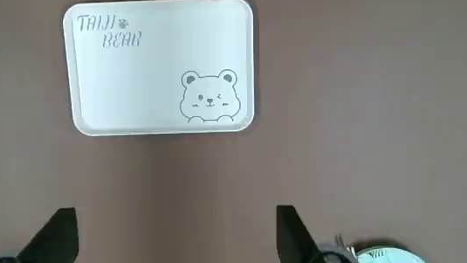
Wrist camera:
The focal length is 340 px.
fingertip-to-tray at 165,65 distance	42 cm
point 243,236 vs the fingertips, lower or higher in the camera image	lower
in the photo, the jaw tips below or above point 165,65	below
